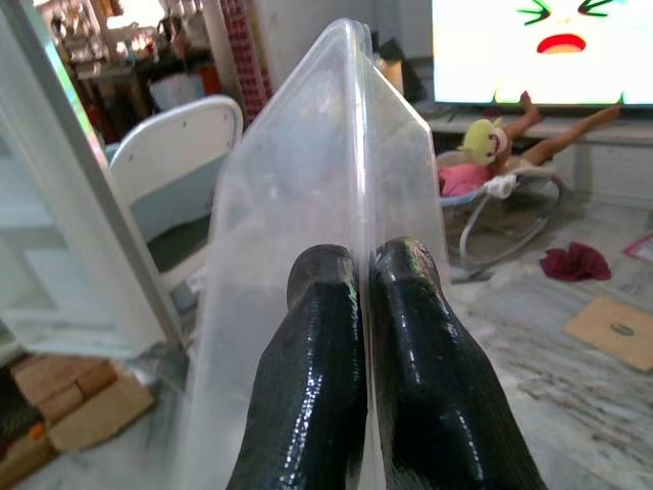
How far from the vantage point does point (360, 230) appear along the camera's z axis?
0.314 ft

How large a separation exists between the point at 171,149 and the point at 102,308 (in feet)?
1.244

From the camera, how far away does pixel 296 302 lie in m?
0.075

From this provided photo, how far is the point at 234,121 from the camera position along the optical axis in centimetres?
108.8

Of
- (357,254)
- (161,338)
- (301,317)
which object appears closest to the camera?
(301,317)

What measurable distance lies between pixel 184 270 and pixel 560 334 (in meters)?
0.999

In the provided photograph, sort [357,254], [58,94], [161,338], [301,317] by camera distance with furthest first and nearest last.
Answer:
[161,338] → [58,94] → [357,254] → [301,317]

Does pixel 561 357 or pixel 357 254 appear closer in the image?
pixel 357 254

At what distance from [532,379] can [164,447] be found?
2.974 feet

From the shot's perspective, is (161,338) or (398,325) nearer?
(398,325)

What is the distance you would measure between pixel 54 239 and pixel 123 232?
0.166 meters

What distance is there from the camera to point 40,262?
0.900 metres

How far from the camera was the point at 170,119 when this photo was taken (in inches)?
35.19

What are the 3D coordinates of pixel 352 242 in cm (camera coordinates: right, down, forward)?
(0.6, 0.0, 9.5)

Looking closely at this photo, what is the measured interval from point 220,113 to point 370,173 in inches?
39.44

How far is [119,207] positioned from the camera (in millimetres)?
797

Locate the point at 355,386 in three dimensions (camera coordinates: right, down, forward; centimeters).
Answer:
(0.4, 2.0, 5.8)

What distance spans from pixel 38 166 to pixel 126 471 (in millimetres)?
712

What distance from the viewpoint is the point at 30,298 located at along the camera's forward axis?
952 millimetres

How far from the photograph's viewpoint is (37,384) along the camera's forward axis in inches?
39.58

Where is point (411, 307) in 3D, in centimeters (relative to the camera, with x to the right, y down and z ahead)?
(1.5, 1.1, 7.1)

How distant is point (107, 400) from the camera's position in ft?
3.532

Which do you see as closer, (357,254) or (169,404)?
(357,254)
